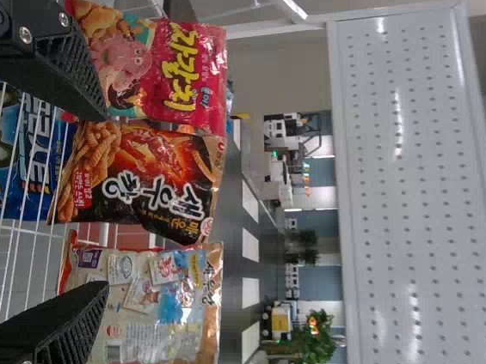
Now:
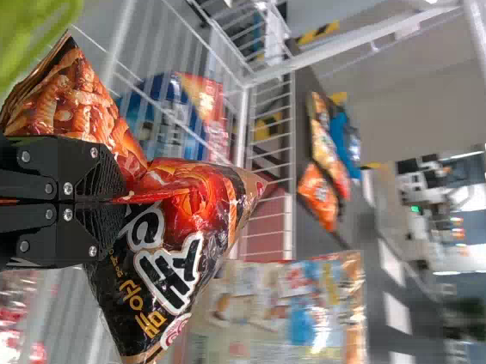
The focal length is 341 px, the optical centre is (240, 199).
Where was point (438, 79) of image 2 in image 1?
[306, 45]
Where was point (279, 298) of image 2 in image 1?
[153, 285]
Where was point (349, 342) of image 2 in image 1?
[208, 317]
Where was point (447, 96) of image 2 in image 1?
[311, 62]
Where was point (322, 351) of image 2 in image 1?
[185, 326]
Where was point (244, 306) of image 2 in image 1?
[120, 294]
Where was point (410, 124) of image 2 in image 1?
[279, 82]
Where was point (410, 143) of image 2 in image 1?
[277, 100]
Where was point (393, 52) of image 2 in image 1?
[272, 10]
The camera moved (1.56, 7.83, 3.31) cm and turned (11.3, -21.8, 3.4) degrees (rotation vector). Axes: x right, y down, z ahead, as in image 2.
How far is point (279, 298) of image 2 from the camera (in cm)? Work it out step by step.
In image 1: (153, 285)
Lens distortion: small
Corrected for the turn = (153, 285) rotated by (-11.3, 21.8, -3.4) degrees = (291, 361)
Disparity in y = 361 - 298 = 63 px
Pixels from centre = 361 - 199 = 162 px
Depth = (focal length * move down - pixels from centre * move ahead) / disparity = (341 * 7.83 - 162 * 3.31) / 63 = (2670.03 - 536.22) / 63 = 2133.81 / 63 = 33.9 cm
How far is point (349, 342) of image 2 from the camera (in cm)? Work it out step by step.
In image 1: (208, 317)
Lens distortion: small
Corrected for the turn = (208, 317) rotated by (-11.3, 21.8, -3.4) degrees = (355, 405)
Disparity in y = 405 - 342 = 63 px
Pixels from centre = 405 - 199 = 206 px
Depth = (focal length * move down - pixels from centre * move ahead) / disparity = (341 * 7.83 - 206 * 3.31) / 63 = (2670.03 - 681.86) / 63 = 1988.17 / 63 = 31.6 cm
